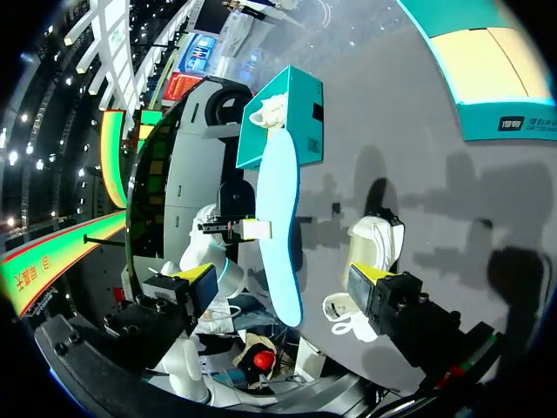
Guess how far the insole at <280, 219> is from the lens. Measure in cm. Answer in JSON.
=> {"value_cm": 20.9}
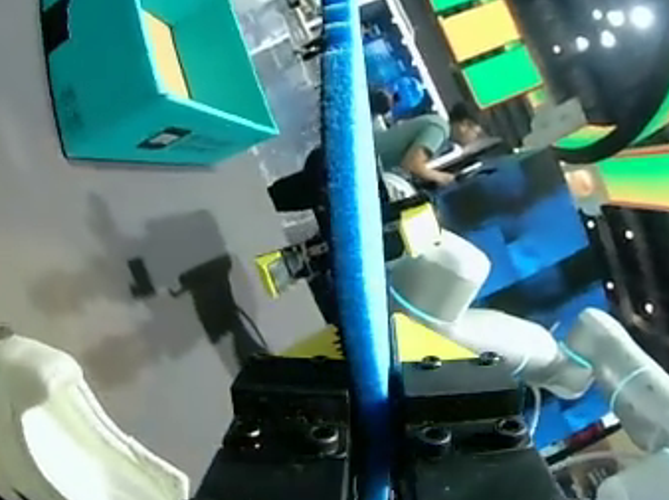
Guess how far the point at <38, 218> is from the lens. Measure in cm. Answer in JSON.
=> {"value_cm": 31.6}
